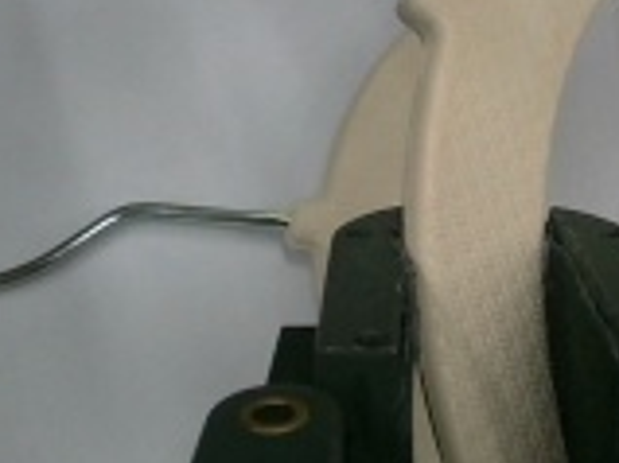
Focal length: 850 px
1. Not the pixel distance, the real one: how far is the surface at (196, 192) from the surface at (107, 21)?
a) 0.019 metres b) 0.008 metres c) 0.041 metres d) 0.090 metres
c
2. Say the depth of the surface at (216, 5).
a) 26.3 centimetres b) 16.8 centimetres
b
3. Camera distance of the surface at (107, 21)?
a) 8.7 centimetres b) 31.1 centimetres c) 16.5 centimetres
c
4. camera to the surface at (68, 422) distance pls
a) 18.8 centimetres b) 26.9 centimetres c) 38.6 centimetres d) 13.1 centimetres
d
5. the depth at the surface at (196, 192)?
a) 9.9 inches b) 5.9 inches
b
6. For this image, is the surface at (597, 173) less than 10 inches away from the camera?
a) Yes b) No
a
